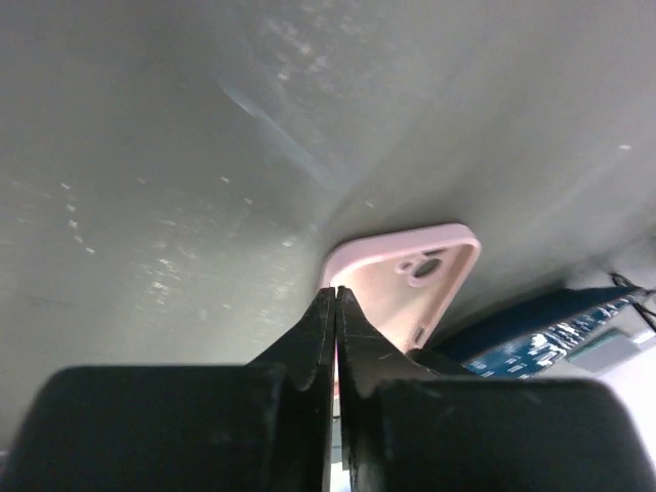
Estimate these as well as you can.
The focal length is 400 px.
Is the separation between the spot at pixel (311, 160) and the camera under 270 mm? yes
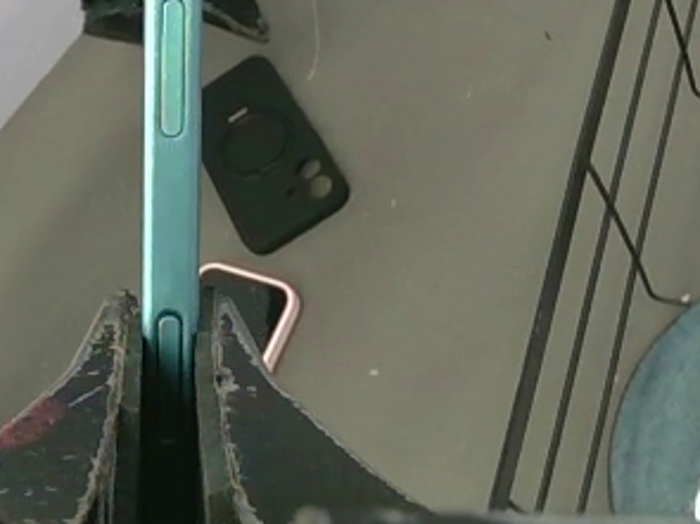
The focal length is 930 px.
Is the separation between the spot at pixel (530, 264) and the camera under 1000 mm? yes
